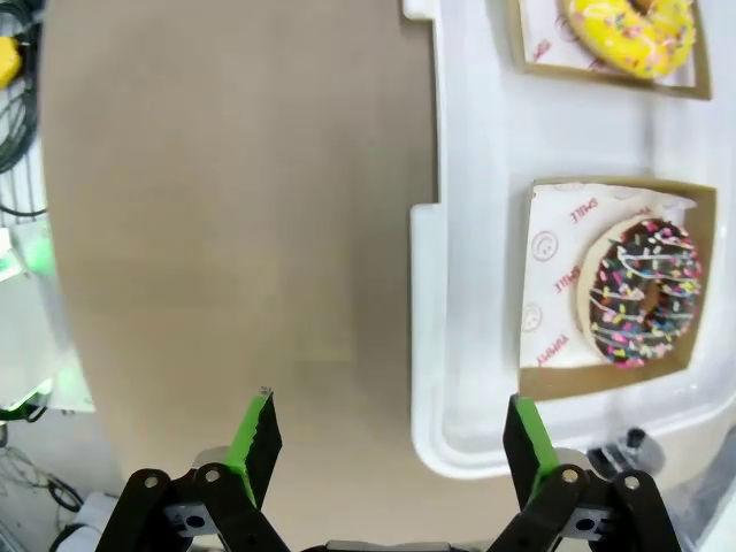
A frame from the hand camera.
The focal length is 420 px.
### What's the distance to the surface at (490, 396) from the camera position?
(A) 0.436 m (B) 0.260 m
(B) 0.260 m

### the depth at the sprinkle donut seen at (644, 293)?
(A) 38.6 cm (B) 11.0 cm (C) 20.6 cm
(C) 20.6 cm

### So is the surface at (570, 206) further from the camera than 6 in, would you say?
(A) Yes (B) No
(A) Yes

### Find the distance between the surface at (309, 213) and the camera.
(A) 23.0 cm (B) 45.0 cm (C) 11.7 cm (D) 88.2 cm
(A) 23.0 cm

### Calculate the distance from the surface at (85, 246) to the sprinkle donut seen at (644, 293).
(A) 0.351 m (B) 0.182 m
(A) 0.351 m

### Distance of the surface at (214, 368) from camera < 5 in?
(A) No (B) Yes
(A) No

